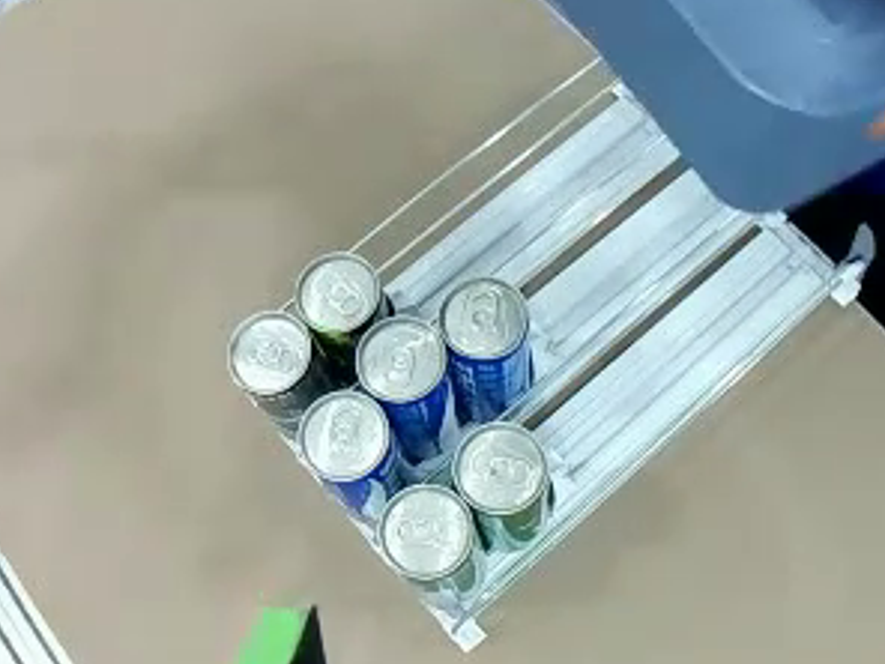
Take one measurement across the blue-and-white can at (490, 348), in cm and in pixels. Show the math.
Physical span: about 4.4 cm
Edges: (450, 357), (526, 340)
Span in the image = sqrt((526 - 450)^2 + (357 - 340)^2) = 78 px
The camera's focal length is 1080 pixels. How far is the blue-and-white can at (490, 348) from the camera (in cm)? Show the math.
Distance = focal length * physical span / span in the image = 1080 * 4.4 / 78 = 60.9 cm
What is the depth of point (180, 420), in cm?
72.8
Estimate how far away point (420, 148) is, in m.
0.81
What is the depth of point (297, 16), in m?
0.85
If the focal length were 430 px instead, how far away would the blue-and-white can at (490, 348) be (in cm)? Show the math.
Distance = focal length * physical span / span in the image = 430 * 4.4 / 78 = 24.3 cm
